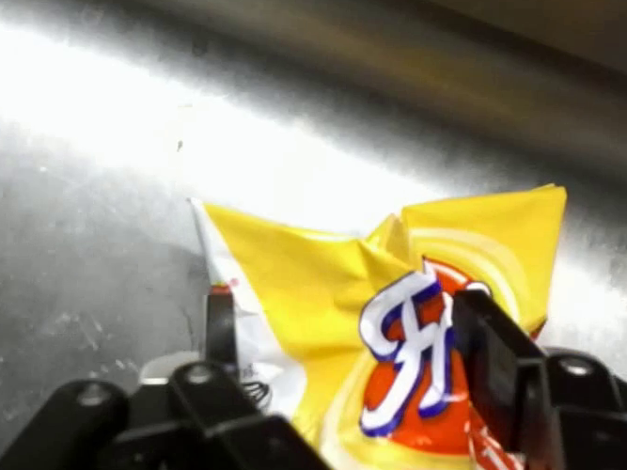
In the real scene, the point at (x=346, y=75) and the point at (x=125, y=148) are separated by 72 millimeters, point to point.
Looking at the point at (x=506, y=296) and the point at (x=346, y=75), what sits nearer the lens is the point at (x=506, y=296).
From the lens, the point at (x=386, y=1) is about 216 millimeters away.
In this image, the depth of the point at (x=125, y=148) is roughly 207 millimeters.
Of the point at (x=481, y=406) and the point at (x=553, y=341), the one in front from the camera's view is the point at (x=481, y=406).
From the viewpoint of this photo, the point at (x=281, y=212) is 212 millimeters away.
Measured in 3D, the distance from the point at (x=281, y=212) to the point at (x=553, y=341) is 91 millimeters.
